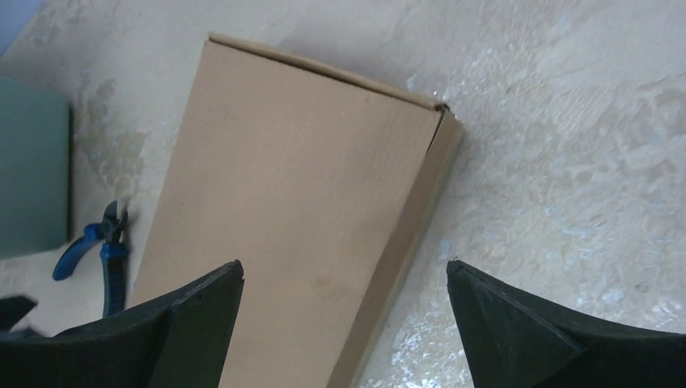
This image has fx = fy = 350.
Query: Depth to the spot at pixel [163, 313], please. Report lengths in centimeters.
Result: 8.6 centimeters
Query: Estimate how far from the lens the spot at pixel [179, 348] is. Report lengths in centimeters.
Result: 9.2 centimeters
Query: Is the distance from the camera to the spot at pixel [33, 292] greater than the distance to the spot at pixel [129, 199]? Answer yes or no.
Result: Yes
